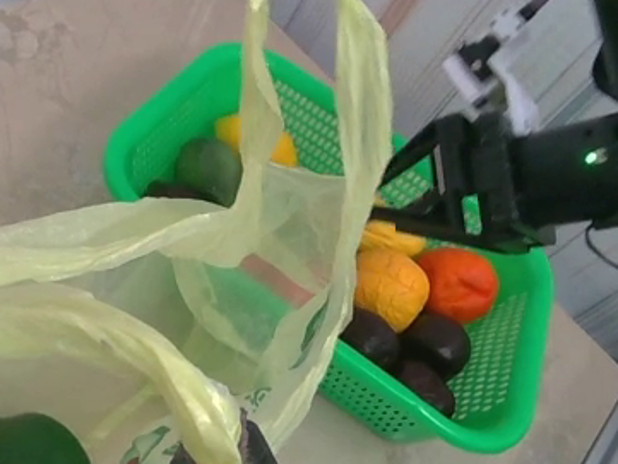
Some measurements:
| nearer to lens (point (83,81) / point (351,379)) | point (351,379) |
| depth order point (223,127) vs point (485,139) - farther | point (223,127) |
| point (199,48) observed depth | 760 millimeters |
| point-to-point distance point (351,379)–point (223,127) | 269 millimeters |
| which farther point (473,321) vs point (569,309) | point (569,309) |
